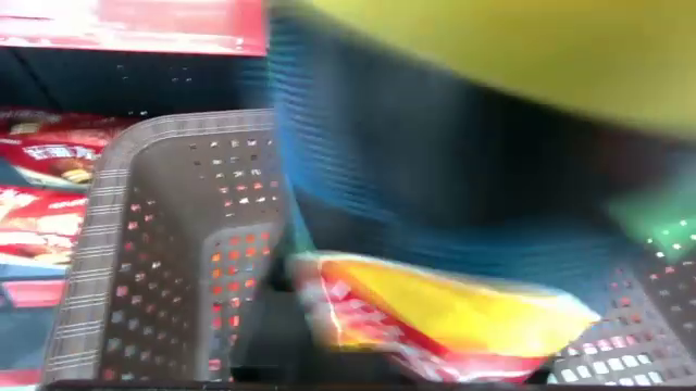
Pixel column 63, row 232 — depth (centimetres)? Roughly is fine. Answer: Pixel column 63, row 232 is at a depth of 42 centimetres.
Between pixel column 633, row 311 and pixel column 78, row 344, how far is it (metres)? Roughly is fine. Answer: Going straight from pixel column 78, row 344 to pixel column 633, row 311 covers 0.34 metres.
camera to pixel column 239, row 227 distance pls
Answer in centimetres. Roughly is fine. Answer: The depth of pixel column 239, row 227 is 26 centimetres.
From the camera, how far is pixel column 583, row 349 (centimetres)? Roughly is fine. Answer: In this image, the depth of pixel column 583, row 349 is roughly 25 centimetres.
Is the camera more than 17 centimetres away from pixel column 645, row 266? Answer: yep
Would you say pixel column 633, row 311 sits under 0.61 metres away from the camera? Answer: yep
